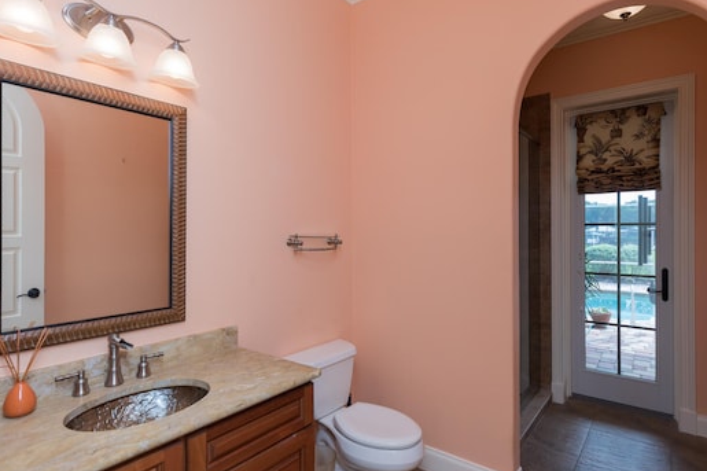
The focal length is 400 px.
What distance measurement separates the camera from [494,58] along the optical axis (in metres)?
2.05

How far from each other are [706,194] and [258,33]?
301 cm

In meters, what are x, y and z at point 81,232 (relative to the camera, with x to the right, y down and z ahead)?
(-0.99, -0.01, 1.46)

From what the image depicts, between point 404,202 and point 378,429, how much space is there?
1232 millimetres

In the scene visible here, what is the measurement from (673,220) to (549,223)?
0.80 metres

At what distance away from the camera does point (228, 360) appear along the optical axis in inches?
67.7

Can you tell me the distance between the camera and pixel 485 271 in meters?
2.09

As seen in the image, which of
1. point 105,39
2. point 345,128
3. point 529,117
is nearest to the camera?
point 105,39

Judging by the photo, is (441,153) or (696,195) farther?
(696,195)

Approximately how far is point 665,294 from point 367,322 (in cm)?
221

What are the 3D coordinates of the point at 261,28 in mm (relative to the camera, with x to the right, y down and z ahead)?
(-472, -1067, 2033)

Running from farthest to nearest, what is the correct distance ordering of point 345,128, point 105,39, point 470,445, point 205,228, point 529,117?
1. point 529,117
2. point 345,128
3. point 470,445
4. point 205,228
5. point 105,39

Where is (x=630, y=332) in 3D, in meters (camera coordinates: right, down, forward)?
(2.14, 0.75, 3.07)

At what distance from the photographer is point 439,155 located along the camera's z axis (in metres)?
2.25

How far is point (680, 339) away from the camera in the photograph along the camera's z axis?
2.77m

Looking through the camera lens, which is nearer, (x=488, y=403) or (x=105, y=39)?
(x=105, y=39)

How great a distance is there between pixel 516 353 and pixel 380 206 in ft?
3.68

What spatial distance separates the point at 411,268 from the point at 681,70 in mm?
2343

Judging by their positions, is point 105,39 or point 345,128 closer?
point 105,39

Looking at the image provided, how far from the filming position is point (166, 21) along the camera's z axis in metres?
1.66

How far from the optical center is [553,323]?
324 centimetres

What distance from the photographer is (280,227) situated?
84.9 inches

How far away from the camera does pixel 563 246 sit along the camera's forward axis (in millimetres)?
3196
